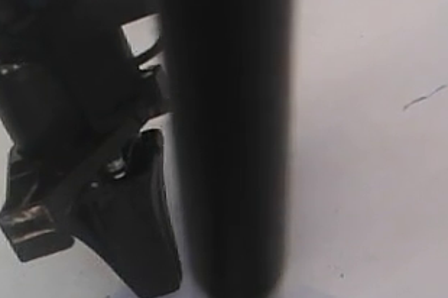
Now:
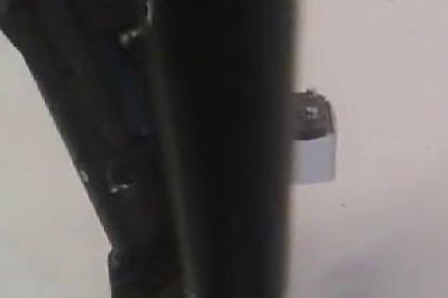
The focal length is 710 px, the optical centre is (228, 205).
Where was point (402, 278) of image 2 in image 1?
[331, 172]
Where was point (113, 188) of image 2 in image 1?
[2, 69]
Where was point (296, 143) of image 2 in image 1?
hidden
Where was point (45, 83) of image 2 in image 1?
out of view
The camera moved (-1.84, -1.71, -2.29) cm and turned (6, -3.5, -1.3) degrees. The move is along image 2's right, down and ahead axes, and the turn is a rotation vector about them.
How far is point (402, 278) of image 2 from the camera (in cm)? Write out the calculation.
In image 1: (331, 172)
Lens distortion: small
Without the rotation = (331, 172) rotated by (-6, 3.5, 1.3) degrees = (376, 249)
Shift in y = 249 − 278 = -29 px
Pixels from centre = 249 − 205 = 44 px
Depth = (focal length × move down − pixels from centre × move ahead) / shift = (710 × (-1.71) − 44 × (-2.29)) / (-29) = (-1214.1 − (-100.76)) / (-29) = -1113.34 / (-29) = 38.4 cm
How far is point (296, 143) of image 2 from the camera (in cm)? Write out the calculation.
In image 1: hidden, so can't triangulate
Depth ≈ 30.2 cm
